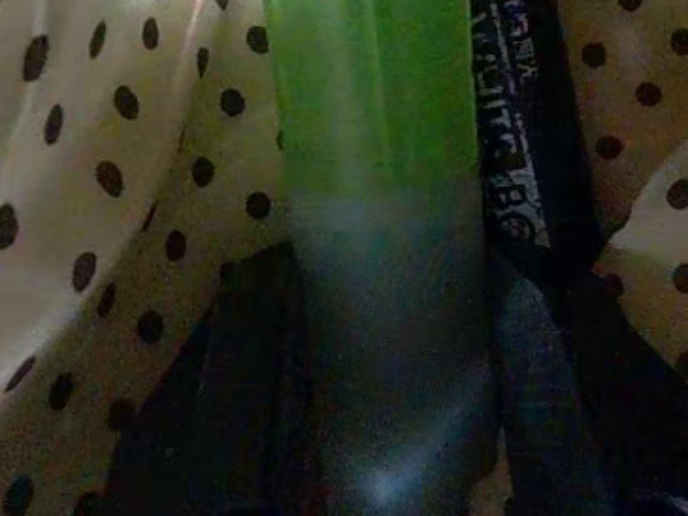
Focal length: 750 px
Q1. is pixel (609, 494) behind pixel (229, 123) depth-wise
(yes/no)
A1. no

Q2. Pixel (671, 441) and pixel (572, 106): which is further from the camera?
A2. pixel (572, 106)

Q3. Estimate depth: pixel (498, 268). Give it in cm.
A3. 8.9

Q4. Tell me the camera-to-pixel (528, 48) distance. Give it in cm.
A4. 9.7

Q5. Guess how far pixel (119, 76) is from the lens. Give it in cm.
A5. 8.7

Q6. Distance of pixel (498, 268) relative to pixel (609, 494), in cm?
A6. 3.2

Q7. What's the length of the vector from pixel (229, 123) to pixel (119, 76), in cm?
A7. 1.8

